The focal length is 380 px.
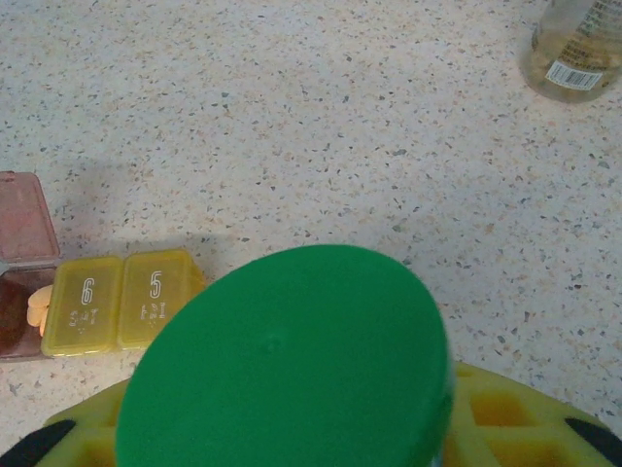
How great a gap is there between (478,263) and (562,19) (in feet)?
0.407

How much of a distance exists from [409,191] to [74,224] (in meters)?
0.175

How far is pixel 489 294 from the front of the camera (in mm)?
168

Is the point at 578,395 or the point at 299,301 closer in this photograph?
the point at 299,301

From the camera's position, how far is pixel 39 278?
0.169 meters

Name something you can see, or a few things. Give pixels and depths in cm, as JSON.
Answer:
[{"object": "green-capped bottle", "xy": [292, 360], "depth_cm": 5.4}]

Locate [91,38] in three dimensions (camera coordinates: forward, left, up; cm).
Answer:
(25.5, 14.9, 13.5)

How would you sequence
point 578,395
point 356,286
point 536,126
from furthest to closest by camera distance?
point 536,126 > point 578,395 > point 356,286

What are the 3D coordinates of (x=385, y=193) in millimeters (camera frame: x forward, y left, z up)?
(192, -37, 22)

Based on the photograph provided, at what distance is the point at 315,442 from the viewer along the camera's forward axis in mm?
47

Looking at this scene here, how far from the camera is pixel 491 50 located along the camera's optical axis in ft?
0.740

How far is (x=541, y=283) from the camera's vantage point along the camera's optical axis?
168 mm

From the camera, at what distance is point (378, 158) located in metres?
0.201

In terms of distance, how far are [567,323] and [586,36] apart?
13.2cm

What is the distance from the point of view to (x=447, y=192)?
0.623 feet

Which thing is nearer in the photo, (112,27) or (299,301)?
(299,301)

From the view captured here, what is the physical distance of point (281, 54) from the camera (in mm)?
236
